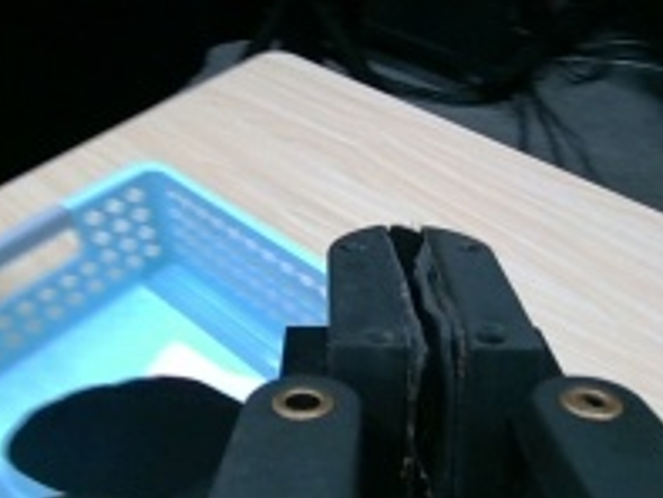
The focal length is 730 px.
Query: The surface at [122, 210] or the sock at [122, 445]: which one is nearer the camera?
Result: The sock at [122, 445].
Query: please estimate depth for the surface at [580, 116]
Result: 1.745m.
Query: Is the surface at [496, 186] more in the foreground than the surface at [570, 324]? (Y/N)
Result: N.
